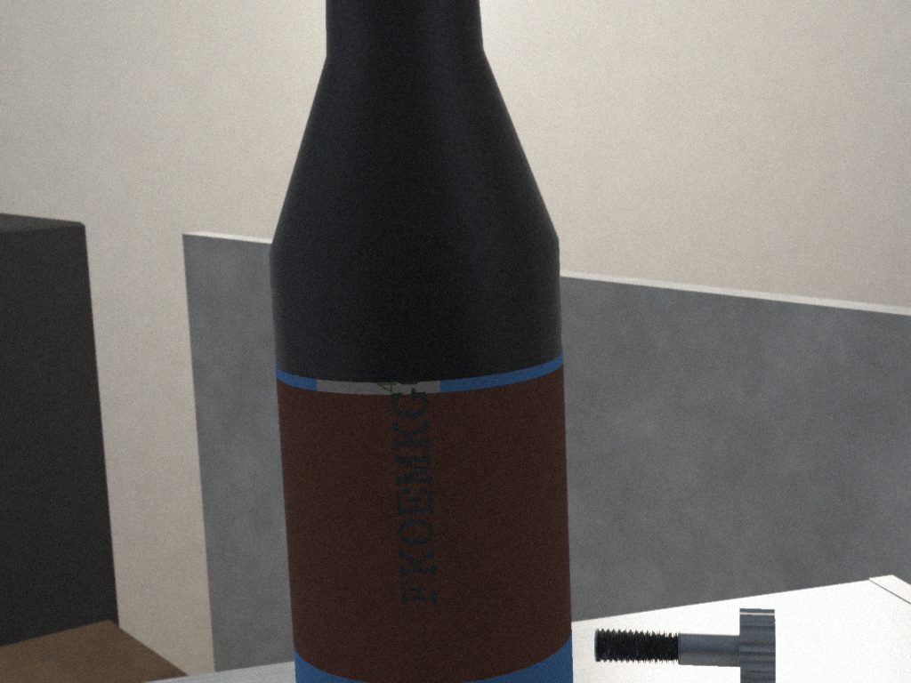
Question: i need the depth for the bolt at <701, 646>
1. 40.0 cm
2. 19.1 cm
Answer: 1

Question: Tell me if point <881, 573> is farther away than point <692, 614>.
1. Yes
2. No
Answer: 1

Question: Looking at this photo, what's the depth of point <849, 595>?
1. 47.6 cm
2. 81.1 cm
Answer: 1

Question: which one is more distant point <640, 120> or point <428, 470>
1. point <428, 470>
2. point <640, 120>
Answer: 2

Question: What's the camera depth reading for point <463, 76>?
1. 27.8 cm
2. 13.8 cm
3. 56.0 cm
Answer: 1

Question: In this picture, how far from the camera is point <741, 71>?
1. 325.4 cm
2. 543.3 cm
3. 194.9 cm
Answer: 1

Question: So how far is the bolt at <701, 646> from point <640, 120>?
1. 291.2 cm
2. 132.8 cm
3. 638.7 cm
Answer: 1

